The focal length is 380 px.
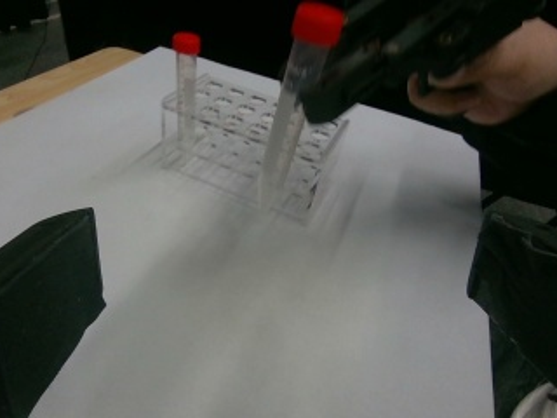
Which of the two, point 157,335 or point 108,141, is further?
point 108,141

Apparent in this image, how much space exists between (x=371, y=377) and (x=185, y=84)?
0.26 m

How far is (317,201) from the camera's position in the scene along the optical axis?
37.5 cm

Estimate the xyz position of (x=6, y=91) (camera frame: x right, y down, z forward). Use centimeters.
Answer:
(-35.6, -15.4, 46.2)

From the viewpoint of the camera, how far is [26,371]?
60 mm

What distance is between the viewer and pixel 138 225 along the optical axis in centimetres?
30.7

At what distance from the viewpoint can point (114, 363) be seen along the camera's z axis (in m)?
0.22

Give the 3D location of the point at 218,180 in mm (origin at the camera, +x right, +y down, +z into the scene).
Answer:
(-59, -28, 365)

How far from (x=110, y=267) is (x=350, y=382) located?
185 mm

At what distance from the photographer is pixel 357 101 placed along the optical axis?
186mm

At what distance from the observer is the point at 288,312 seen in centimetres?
27.2

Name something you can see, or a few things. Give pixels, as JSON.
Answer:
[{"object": "clear plastic tube rack", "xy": [246, 147]}]

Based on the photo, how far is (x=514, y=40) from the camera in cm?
21.3

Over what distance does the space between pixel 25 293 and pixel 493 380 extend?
0.965 feet

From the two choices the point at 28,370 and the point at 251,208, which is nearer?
the point at 28,370

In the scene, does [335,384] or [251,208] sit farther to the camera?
[251,208]

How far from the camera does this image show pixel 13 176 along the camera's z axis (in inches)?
12.71

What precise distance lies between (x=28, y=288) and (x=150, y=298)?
210 mm
